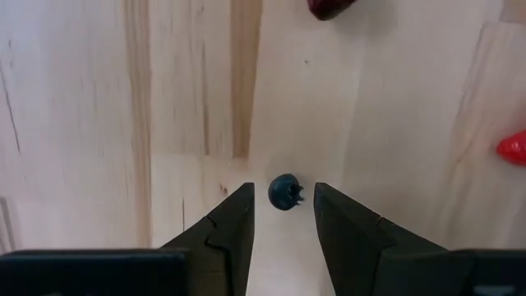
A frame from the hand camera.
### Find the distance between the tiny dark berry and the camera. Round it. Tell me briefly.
About 12 cm from the camera.

